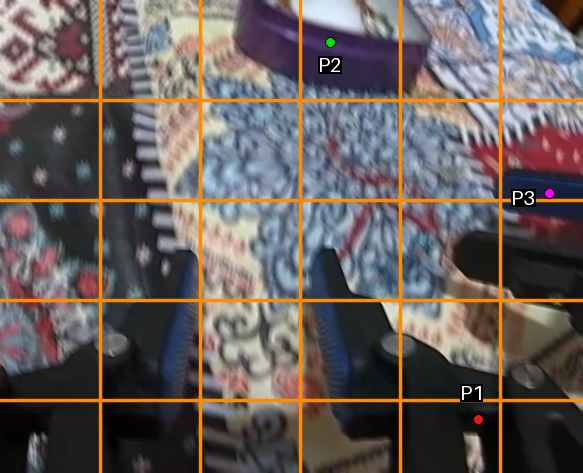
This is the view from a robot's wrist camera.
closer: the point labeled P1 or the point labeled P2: the point labeled P1
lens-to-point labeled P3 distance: 13.9 centimetres
